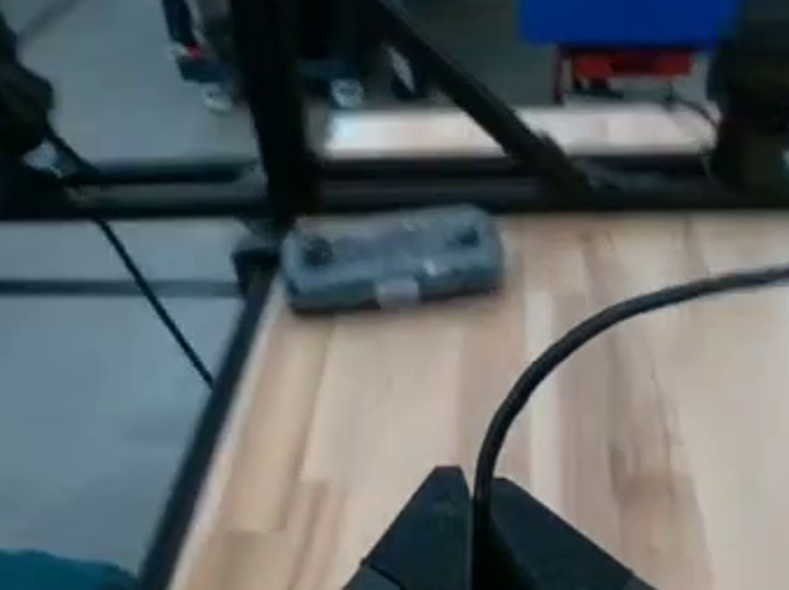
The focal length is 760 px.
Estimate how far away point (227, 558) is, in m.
0.396
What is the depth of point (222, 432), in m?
0.460
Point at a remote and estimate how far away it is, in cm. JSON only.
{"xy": [407, 257], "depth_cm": 52.7}
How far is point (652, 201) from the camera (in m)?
0.587
